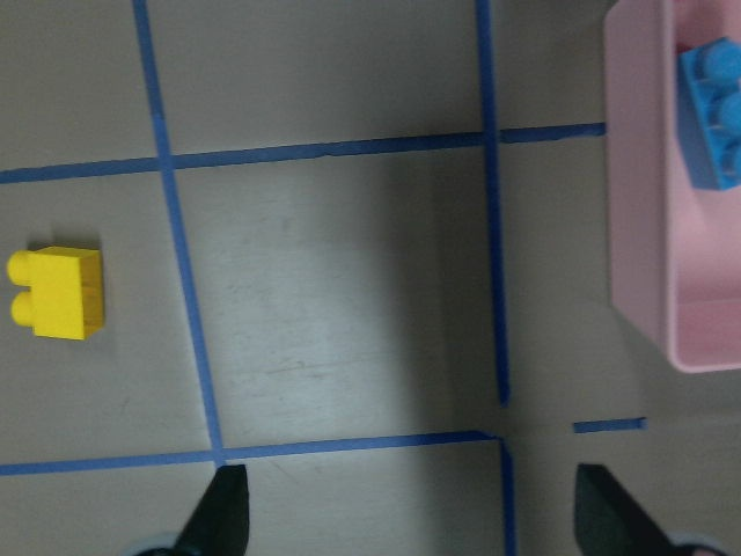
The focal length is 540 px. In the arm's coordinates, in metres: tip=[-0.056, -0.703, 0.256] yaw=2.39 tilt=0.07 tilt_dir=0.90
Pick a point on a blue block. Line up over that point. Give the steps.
Blue block: pixel (709, 107)
Going straight down, the gripper lands at: (389, 293)
Offset right in the picture ≈ 0.204 m
Offset up in the picture ≈ 0.129 m
Picture right, in the arm's axes = (cos(yaw), sin(yaw)) = (cos(2.39), sin(2.39)) = (-0.731, 0.683)
Picture up, in the arm's axes = (-sin(yaw), cos(yaw)) = (-0.683, -0.731)
Move = offset right · picture right + offset up · picture up = 0.204 · (-0.731, 0.683) + 0.129 · (-0.683, -0.731) = (-0.237, 0.045) m
Goal = tip + move = (-0.056, -0.703) + (-0.237, 0.045) = (-0.293, -0.658) m
Distance to move = √((-0.237)² + 0.045²) = 0.241 m
Lined up before moving (within 0.02 m)? 0.241 ≥ 0.02, so no
